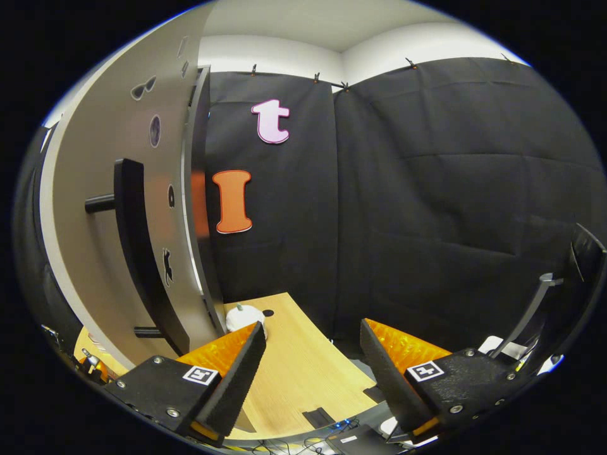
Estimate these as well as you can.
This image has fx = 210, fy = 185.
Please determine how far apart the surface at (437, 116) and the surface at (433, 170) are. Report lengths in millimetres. 98
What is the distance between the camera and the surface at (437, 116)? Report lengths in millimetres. 203
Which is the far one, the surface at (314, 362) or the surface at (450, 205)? surface at (450, 205)
